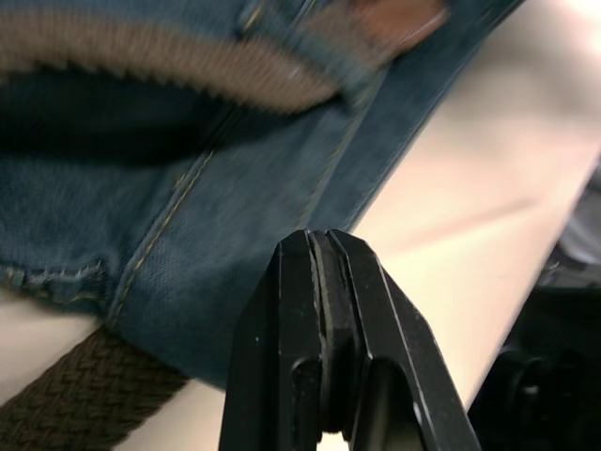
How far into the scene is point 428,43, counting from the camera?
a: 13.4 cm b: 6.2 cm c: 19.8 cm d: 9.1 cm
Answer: a: 13.4 cm
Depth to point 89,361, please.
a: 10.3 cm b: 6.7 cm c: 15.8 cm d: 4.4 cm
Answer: a: 10.3 cm
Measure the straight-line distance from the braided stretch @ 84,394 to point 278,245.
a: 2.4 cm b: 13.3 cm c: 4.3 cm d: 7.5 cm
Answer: d: 7.5 cm
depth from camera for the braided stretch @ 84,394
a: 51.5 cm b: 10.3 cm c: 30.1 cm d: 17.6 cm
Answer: b: 10.3 cm
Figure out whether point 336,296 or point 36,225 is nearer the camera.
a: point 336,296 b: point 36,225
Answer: a: point 336,296
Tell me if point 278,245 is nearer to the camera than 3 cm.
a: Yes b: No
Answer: b: No
